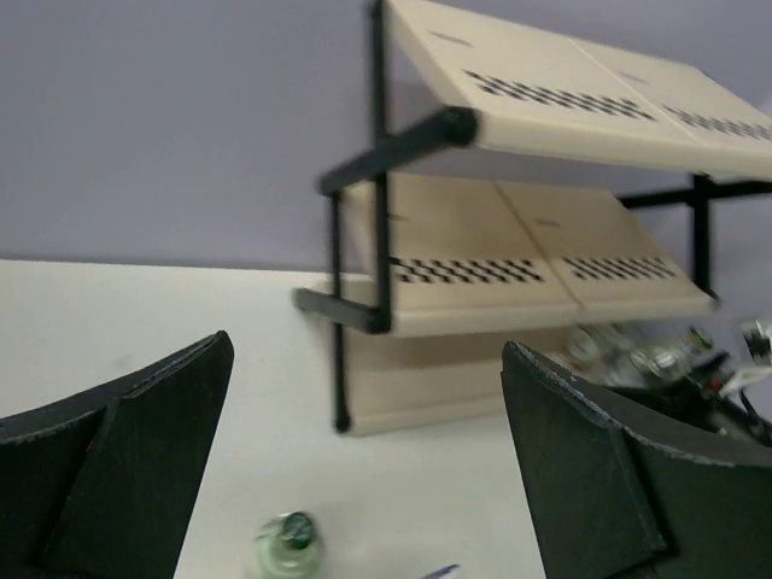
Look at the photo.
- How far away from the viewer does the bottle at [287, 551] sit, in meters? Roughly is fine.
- Looks like 0.35 m.
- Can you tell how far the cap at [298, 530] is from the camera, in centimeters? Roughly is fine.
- 35 cm, roughly.
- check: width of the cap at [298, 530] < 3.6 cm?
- Yep
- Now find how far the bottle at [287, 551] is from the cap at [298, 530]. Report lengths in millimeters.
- The distance is about 17 mm.
